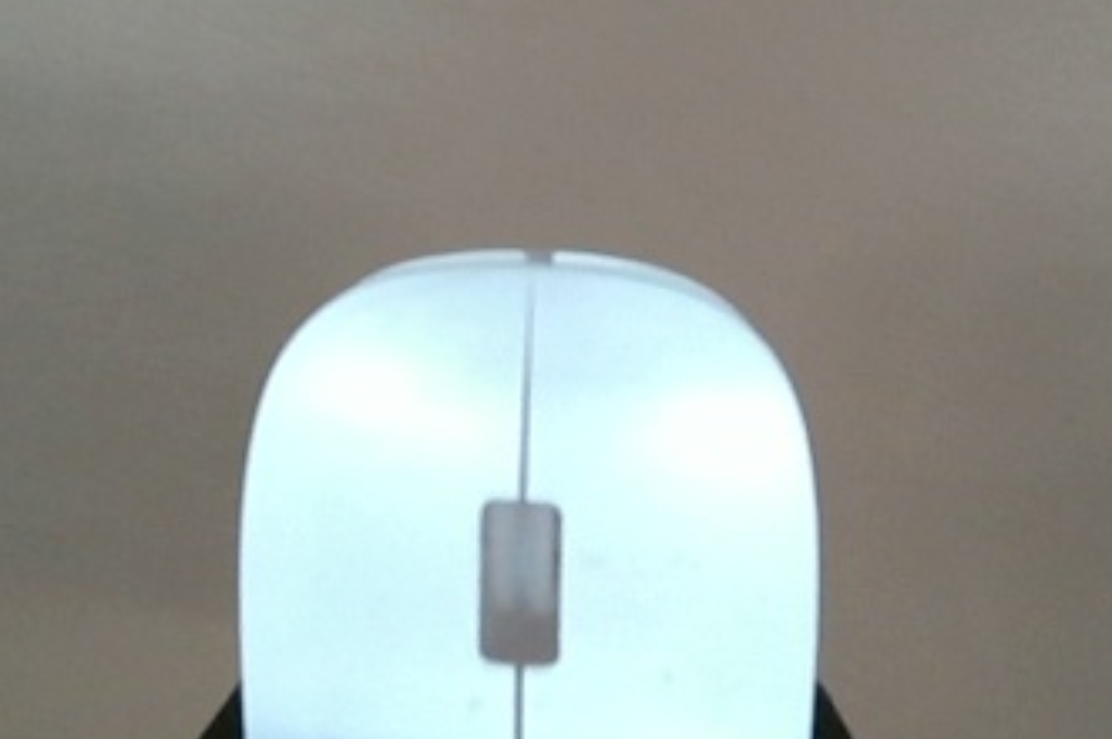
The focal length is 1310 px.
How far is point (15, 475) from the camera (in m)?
0.37
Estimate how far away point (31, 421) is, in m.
0.37
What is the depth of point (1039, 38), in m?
0.33
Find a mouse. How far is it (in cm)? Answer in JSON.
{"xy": [532, 525], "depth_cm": 12.3}
